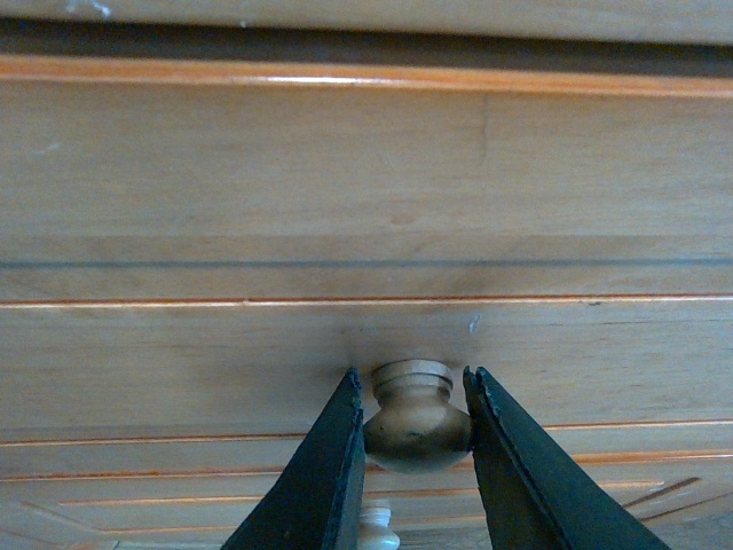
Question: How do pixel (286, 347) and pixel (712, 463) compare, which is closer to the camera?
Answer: pixel (286, 347)

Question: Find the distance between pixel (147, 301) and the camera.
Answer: 7.6 cm

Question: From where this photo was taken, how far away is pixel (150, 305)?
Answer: 7.6 cm

